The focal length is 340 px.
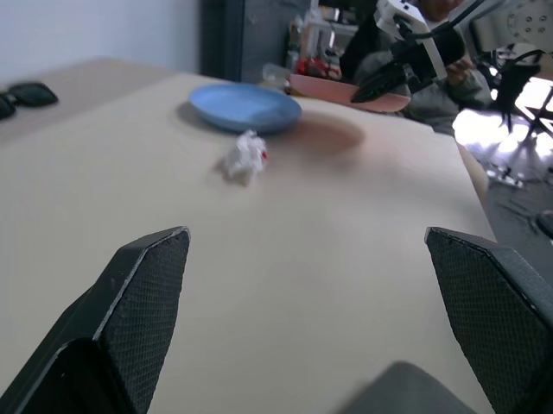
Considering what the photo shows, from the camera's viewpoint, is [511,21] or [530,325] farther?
[511,21]

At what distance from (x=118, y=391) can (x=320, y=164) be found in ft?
1.389

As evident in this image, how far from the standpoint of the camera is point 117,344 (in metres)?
0.060

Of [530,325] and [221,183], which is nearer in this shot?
[530,325]

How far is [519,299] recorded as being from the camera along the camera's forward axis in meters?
0.063

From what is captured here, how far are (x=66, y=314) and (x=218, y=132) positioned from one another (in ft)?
1.532

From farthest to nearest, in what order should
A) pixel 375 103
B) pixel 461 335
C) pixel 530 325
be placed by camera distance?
pixel 375 103 > pixel 461 335 > pixel 530 325

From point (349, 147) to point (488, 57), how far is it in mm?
209

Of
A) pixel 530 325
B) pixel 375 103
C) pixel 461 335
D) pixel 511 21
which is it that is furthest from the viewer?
pixel 375 103

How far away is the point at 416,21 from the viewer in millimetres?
418

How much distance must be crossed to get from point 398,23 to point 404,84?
77 millimetres

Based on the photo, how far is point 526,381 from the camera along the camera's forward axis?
6.1 centimetres

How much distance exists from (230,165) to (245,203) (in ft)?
0.229

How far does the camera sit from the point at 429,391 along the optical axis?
21.6 centimetres

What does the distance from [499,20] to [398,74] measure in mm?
121

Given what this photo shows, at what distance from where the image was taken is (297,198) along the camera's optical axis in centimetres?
38.7

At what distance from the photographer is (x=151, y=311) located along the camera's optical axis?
0.242 ft

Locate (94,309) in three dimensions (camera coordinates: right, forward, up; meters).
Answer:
(-0.033, 0.060, -0.018)

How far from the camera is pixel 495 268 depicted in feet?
0.230

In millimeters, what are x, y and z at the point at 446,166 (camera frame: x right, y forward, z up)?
(258, 517, 65)

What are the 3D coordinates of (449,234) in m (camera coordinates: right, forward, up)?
(0.045, 0.089, -0.007)

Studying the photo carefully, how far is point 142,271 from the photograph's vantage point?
2.80 inches

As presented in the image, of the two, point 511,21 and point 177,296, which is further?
point 511,21
